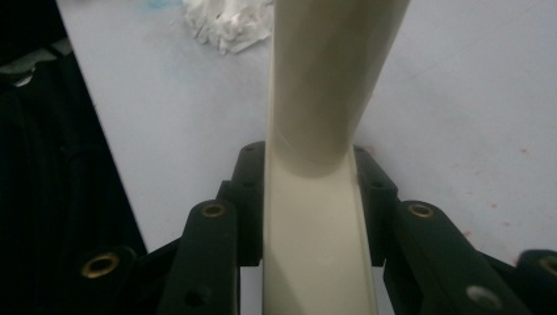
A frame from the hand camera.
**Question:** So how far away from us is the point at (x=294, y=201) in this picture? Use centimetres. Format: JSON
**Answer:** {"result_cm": 8.0}

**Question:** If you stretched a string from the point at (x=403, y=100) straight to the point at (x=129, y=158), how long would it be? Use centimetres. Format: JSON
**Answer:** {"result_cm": 20.3}

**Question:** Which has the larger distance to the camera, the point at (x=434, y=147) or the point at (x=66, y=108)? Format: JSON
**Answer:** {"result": "point at (x=66, y=108)"}

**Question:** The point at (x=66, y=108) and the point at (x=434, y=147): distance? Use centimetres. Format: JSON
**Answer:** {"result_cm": 33.7}

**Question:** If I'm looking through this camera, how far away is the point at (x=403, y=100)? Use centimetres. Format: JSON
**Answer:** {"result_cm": 20.6}

